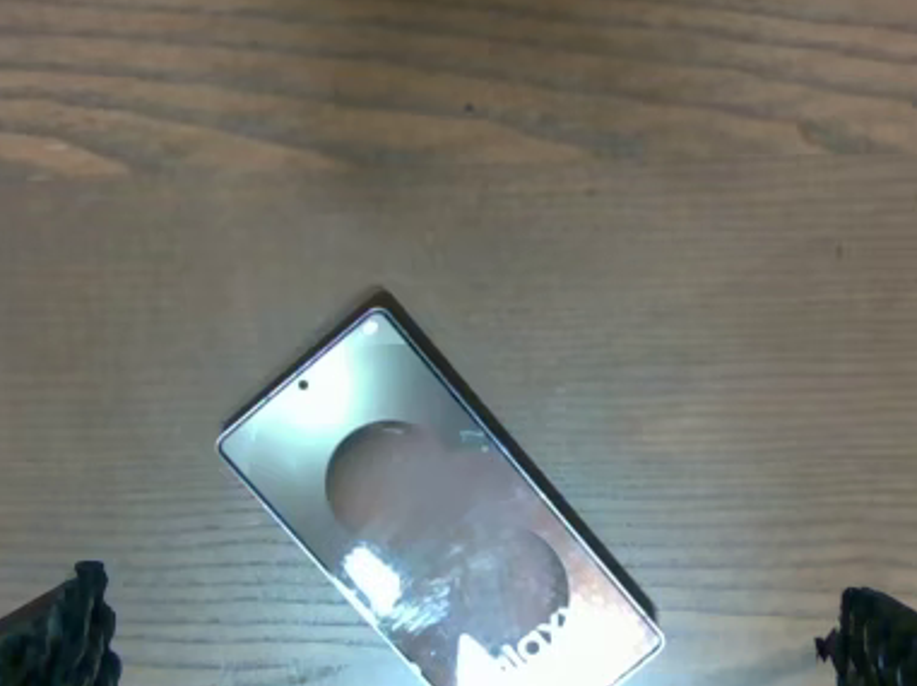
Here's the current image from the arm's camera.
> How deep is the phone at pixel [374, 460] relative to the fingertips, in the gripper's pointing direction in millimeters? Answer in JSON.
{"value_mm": 158}
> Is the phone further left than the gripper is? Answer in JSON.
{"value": true}
